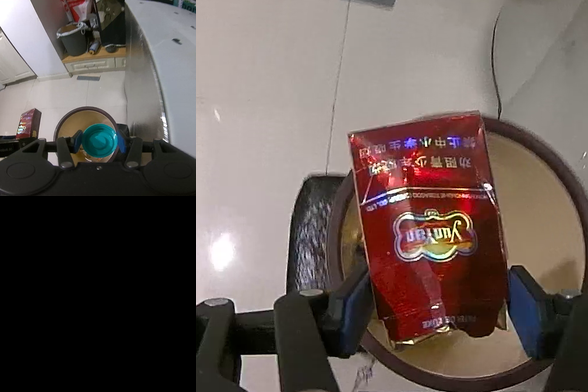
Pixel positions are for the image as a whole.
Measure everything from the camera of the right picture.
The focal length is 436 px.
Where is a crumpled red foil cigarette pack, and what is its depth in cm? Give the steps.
Position in the image: (431, 235)
Endpoints: (414, 120), (448, 330)
Span in pixels = √((448 - 414)² + (330 - 120)²) = 213 px
Actual span ≈ 7.8 cm
Depth = focal length · actual span / span in pixels = 436 · 7.8 / 213 = 16.0 cm
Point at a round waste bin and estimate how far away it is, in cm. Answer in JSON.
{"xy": [583, 215], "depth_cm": 39.8}
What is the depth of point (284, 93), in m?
0.894
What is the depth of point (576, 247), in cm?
40.5
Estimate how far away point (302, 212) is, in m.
0.607
